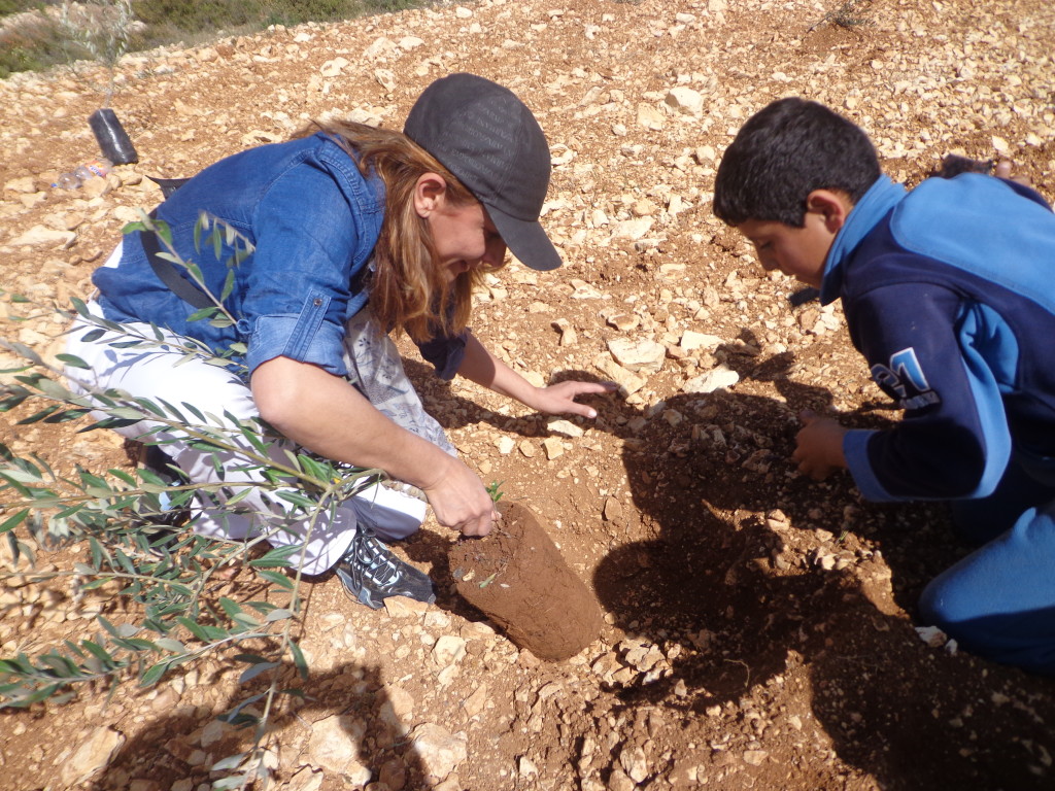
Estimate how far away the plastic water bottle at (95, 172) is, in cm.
423.8
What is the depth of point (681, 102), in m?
4.17
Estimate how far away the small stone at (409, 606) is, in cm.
208.8
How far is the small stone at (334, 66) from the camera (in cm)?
511.3
